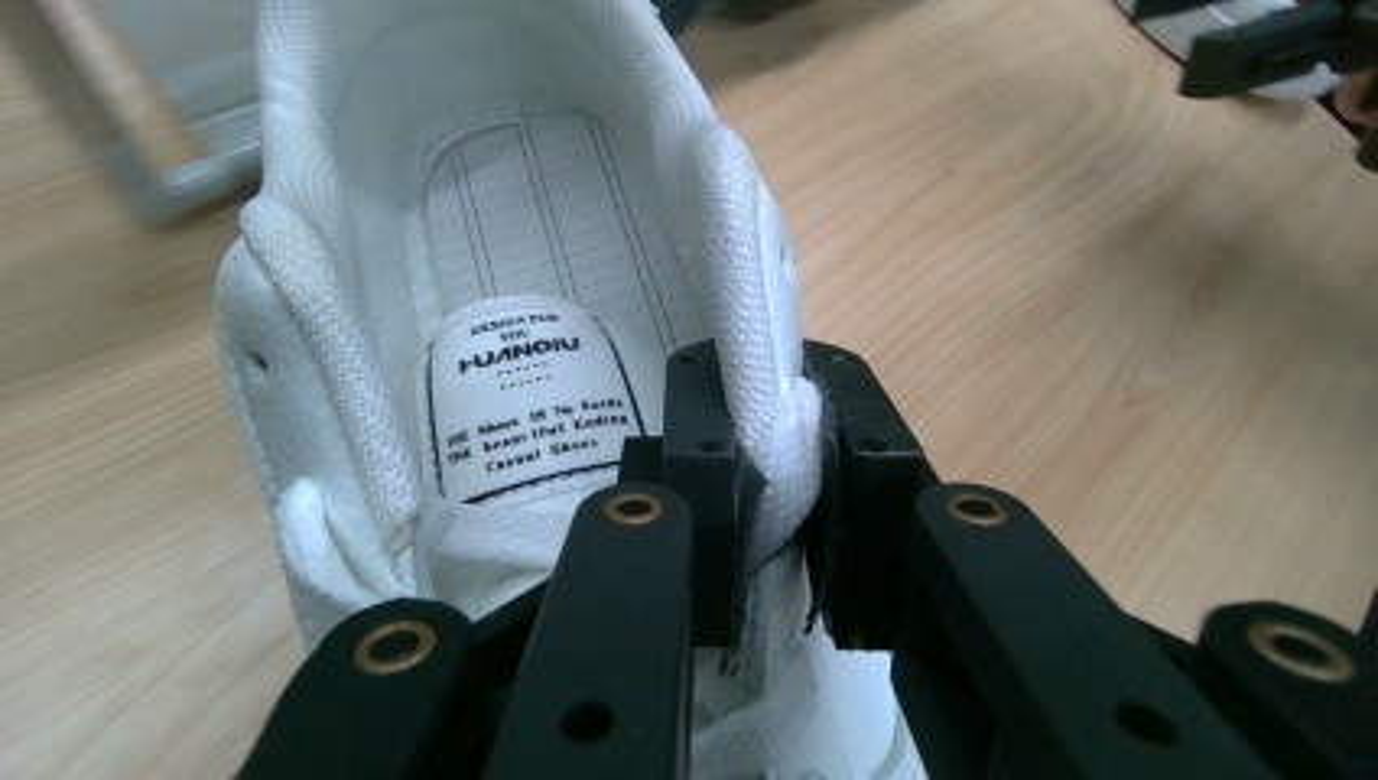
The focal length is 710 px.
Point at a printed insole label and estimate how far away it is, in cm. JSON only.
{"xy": [528, 404], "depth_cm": 11.9}
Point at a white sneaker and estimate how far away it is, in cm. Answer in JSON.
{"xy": [515, 232], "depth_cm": 16.0}
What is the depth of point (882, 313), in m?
0.280
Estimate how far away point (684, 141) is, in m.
0.110
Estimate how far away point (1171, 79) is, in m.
0.427
